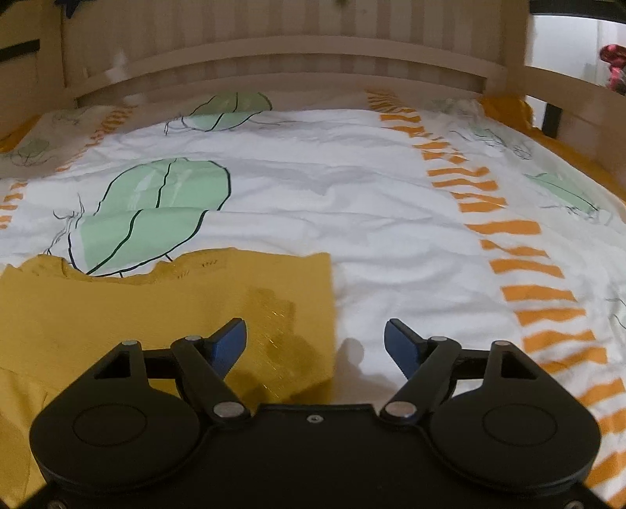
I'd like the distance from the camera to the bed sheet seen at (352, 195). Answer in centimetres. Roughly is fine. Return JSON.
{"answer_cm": 30}
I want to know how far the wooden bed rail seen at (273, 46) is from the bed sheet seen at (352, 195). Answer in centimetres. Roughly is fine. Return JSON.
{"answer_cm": 78}
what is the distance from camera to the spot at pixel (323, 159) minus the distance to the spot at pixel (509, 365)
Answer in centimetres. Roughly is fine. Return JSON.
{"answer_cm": 31}
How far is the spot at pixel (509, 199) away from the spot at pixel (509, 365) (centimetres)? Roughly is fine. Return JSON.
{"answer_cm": 30}
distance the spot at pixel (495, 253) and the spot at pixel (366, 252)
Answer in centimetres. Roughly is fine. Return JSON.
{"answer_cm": 12}
